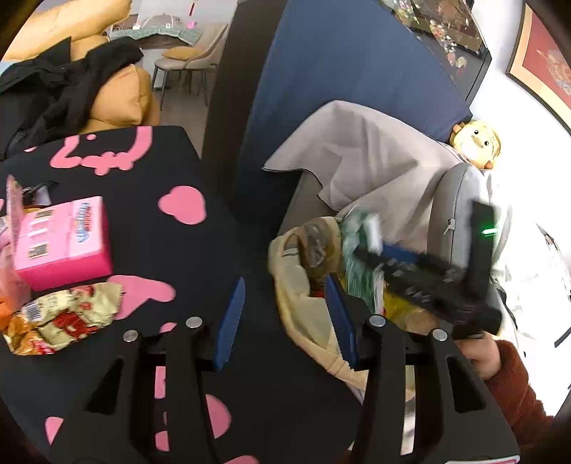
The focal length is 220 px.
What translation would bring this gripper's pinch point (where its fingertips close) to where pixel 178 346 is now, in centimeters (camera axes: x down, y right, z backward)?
(0.6, -3.6, 7.0)

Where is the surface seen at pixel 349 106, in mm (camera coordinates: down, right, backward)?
(-246, 134, -382)

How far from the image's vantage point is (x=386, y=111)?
1.623 feet

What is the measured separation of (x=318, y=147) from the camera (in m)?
0.46

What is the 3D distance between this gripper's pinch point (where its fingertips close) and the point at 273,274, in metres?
0.11

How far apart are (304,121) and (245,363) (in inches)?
17.60

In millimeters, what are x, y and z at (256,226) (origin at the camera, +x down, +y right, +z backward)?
(-3, -82, -654)

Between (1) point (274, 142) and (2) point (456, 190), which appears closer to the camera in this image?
(2) point (456, 190)

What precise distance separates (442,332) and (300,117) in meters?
0.46

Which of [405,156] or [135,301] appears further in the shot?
[405,156]

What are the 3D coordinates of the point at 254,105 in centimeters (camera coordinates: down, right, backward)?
(-23.3, -5.4, -36.9)

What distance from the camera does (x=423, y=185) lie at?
302mm

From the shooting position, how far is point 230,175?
517 millimetres

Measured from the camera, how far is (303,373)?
6.96 inches

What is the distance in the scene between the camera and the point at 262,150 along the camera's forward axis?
1.505 ft

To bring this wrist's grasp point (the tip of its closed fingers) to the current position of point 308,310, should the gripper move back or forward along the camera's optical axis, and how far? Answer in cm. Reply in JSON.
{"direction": "forward", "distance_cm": 7.0}

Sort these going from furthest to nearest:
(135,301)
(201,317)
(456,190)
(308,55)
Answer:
(308,55) → (456,190) → (135,301) → (201,317)

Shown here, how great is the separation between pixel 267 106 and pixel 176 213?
0.898 feet

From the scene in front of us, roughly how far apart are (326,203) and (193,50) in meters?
2.04

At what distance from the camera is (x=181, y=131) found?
1.300 ft

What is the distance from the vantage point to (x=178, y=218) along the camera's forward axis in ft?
0.82

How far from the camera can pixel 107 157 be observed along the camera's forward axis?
0.27 meters

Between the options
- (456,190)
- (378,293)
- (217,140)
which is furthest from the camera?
(217,140)

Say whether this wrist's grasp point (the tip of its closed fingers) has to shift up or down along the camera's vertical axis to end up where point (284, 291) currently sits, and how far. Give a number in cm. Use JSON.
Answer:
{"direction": "down", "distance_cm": 3.1}

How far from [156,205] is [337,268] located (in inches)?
10.49

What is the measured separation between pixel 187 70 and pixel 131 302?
79.80 inches
